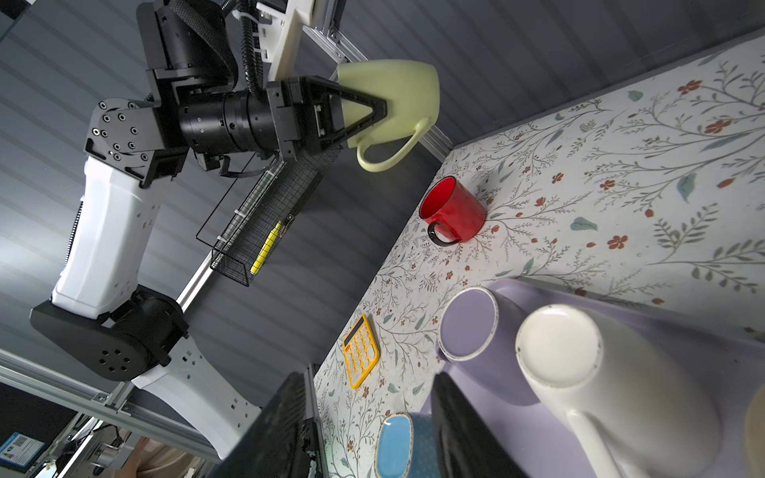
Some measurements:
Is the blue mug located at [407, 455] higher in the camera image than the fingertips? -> Nope
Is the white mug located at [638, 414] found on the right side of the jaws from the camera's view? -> Yep
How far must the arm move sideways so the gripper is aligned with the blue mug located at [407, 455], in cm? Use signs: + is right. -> 3.3
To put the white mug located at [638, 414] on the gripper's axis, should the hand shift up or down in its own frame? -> down
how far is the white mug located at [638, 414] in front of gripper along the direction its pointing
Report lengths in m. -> 0.027
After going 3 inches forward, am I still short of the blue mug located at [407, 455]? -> Nope
